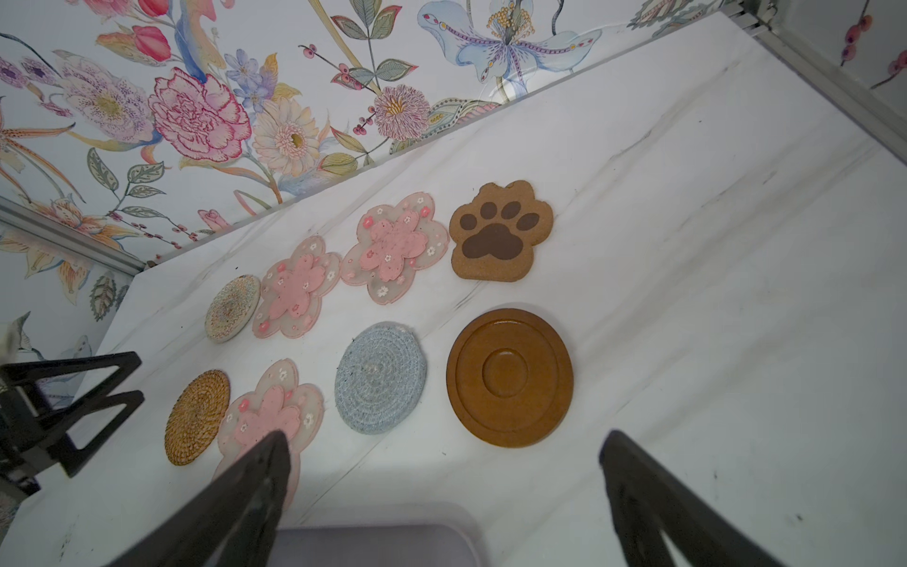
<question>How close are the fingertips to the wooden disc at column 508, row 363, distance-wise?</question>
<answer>Around 8 inches to the wooden disc at column 508, row 363.</answer>
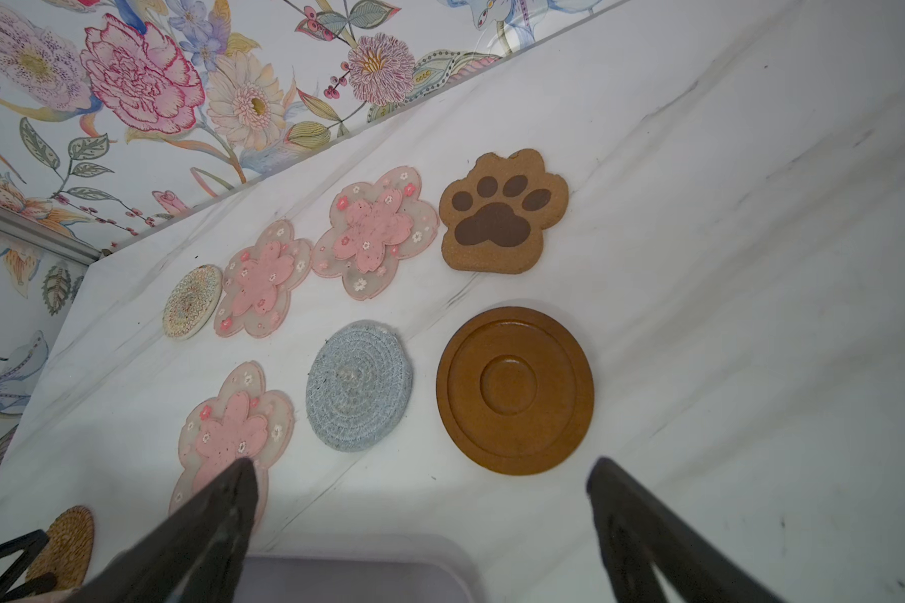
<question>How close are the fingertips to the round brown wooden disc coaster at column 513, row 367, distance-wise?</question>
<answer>Around 7 inches to the round brown wooden disc coaster at column 513, row 367.</answer>
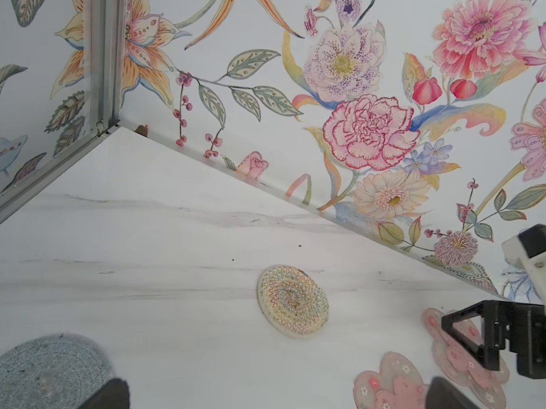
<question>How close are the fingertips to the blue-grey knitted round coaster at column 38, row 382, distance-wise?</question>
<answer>Around 11 inches to the blue-grey knitted round coaster at column 38, row 382.</answer>
